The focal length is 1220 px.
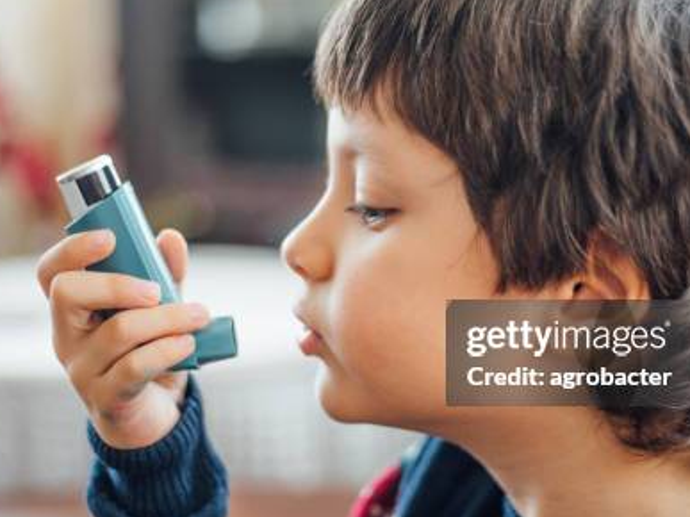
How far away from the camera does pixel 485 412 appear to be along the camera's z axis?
0.53 metres

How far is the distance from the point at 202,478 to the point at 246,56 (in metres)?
1.65

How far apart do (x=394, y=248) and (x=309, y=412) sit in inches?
26.5

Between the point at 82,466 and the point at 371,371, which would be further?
the point at 82,466

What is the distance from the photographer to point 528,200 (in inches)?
19.4

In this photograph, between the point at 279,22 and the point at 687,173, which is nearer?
the point at 687,173

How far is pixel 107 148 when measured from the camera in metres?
2.28

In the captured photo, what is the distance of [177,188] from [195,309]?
1662mm

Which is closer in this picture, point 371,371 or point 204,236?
point 371,371

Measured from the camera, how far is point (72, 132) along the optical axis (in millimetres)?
2356

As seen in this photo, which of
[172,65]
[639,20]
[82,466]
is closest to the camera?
[639,20]

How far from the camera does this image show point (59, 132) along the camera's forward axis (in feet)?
7.68

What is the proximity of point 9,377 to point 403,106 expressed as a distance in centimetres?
71

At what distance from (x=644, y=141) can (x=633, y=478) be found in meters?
0.16

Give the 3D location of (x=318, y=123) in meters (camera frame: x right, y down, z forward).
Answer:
(-0.05, -0.24, 2.15)

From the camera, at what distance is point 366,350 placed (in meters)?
0.53

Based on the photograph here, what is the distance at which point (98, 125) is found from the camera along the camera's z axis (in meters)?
2.34

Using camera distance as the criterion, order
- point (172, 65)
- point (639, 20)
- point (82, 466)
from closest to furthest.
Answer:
1. point (639, 20)
2. point (82, 466)
3. point (172, 65)

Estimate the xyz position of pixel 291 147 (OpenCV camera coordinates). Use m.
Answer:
(-0.10, -0.20, 2.17)

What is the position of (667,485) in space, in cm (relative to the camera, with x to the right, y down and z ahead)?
(14, 10, 54)

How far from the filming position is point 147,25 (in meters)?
2.13

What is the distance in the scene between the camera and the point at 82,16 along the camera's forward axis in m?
2.36

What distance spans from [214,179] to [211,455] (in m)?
1.59
